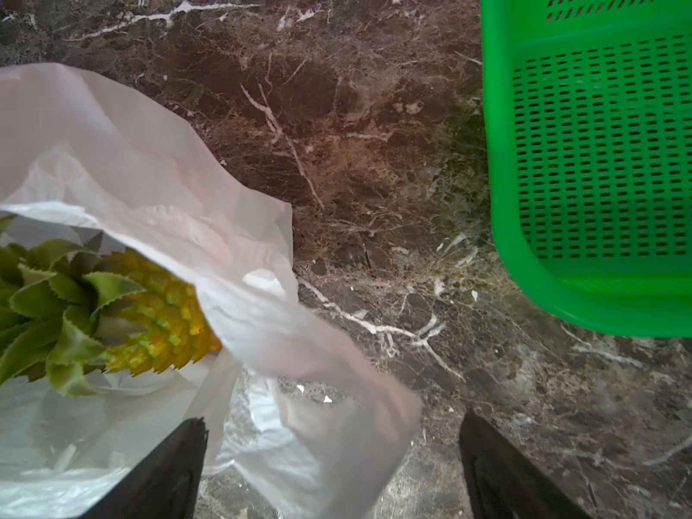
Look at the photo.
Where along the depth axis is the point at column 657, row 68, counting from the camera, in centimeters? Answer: 26 cm
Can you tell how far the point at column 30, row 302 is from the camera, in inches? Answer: 5 in
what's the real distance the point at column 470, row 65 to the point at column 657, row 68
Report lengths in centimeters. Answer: 14 cm
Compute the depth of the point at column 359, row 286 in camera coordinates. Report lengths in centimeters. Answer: 28 cm
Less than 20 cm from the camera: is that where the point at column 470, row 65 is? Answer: No
